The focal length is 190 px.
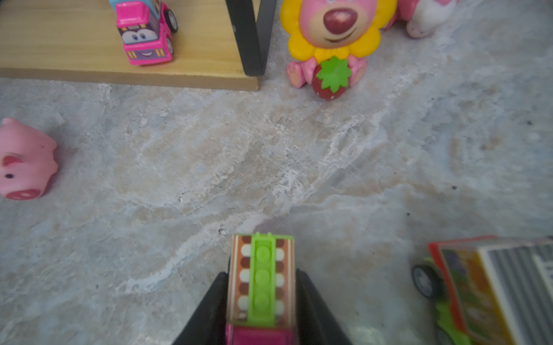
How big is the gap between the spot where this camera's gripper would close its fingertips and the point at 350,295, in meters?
0.04

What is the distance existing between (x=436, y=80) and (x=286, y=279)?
147mm

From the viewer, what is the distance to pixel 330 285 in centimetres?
9.7

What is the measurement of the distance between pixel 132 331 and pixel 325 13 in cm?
17.9

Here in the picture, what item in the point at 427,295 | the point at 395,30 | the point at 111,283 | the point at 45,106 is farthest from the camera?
the point at 45,106

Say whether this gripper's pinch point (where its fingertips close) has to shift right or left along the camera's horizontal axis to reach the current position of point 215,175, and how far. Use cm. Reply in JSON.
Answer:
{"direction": "left", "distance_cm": 2.8}

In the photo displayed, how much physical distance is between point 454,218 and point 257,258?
10.4 centimetres

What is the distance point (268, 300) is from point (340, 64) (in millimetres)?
109

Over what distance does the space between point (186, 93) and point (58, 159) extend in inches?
4.12

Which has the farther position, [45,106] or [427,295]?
[45,106]

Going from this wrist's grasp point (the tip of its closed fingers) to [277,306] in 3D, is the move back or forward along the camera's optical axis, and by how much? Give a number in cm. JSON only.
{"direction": "back", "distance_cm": 2.4}

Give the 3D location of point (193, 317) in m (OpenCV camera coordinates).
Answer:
(-0.023, 0.047, 0.067)

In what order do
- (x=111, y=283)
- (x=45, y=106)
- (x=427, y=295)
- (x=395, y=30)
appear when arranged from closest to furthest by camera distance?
1. (x=427, y=295)
2. (x=111, y=283)
3. (x=395, y=30)
4. (x=45, y=106)

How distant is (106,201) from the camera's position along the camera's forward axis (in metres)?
0.13

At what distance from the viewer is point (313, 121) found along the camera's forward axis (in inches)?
4.95

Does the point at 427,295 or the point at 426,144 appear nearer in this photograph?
the point at 427,295

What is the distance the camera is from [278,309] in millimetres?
70

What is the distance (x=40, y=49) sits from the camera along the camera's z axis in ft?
0.55

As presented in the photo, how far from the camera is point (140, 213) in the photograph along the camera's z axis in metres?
0.12

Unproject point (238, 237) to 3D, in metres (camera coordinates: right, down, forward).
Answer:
(-0.009, 0.024, 0.077)

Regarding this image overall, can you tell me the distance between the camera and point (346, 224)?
105 mm

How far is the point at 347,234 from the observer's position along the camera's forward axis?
10.3cm

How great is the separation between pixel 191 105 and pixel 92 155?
0.08 m

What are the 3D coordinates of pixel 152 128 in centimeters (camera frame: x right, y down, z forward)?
(-7.9, -2.9, 14.0)

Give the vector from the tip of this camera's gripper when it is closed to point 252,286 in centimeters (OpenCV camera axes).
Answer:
(-0.2, -1.2, -2.4)

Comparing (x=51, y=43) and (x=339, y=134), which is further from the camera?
(x=51, y=43)

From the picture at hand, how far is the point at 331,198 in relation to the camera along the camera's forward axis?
0.11 metres
